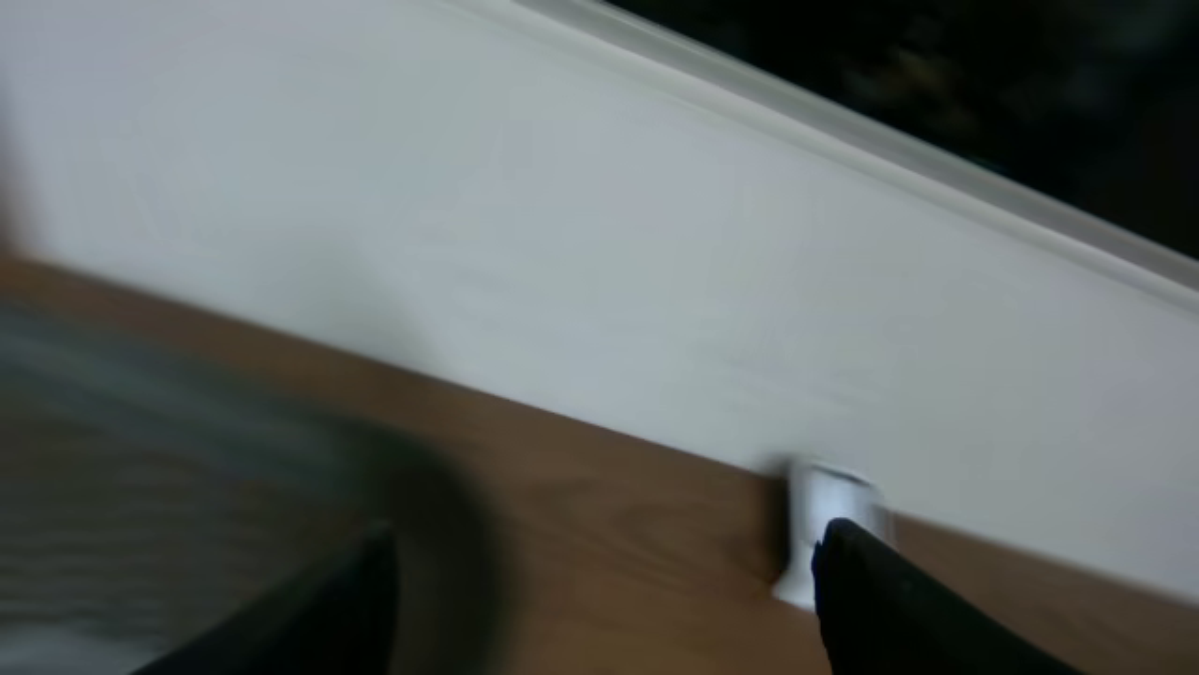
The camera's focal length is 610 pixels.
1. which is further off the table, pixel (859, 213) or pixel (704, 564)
pixel (859, 213)
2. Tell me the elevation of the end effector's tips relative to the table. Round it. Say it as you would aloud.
forty-two centimetres
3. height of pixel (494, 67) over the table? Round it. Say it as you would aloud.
thirty-three centimetres
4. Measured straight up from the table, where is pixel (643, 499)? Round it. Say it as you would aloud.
zero centimetres
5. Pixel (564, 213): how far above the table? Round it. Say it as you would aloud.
twenty-four centimetres
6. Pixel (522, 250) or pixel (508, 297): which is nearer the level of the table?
pixel (508, 297)
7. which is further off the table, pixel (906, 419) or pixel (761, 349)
pixel (761, 349)
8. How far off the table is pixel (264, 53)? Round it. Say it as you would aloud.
twenty-seven centimetres
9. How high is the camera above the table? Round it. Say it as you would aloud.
fifty centimetres
